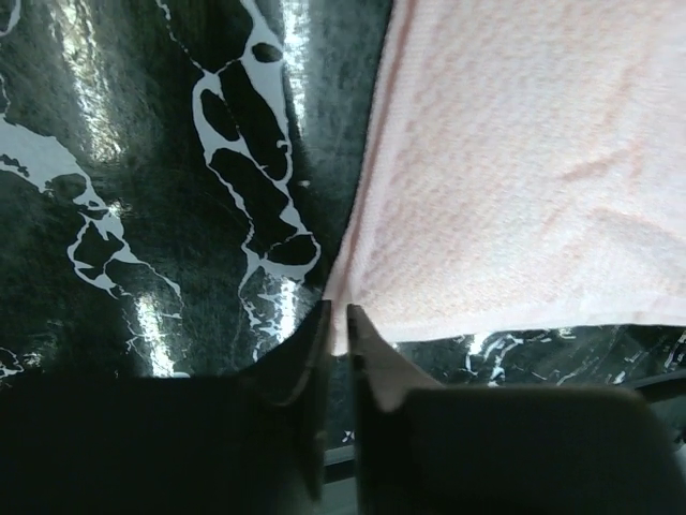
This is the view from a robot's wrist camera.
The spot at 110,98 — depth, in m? 0.098
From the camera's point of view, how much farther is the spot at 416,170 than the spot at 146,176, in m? 0.022
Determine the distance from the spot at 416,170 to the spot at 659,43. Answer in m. 0.085
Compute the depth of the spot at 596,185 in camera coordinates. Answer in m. 0.156
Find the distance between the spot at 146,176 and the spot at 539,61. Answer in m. 0.118
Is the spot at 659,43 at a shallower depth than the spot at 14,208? no
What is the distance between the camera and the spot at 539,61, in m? 0.123
